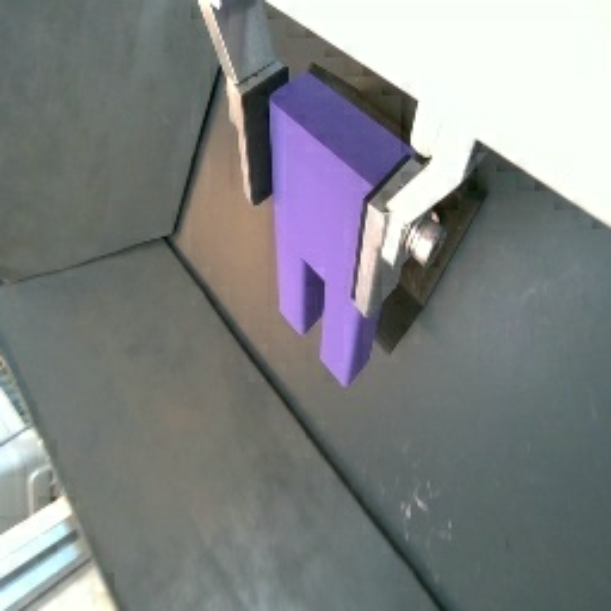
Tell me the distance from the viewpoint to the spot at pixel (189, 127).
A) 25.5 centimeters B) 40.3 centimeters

B) 40.3 centimeters

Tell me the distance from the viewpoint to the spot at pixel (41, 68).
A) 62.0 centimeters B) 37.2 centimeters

B) 37.2 centimeters

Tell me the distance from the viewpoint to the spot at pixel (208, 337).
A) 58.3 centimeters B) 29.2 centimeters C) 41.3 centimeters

C) 41.3 centimeters

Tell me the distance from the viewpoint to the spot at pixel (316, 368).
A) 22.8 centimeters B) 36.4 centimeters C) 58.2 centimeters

B) 36.4 centimeters

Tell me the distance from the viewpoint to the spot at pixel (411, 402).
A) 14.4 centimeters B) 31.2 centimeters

B) 31.2 centimeters

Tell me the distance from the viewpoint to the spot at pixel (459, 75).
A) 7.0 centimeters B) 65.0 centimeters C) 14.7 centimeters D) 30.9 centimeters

A) 7.0 centimeters

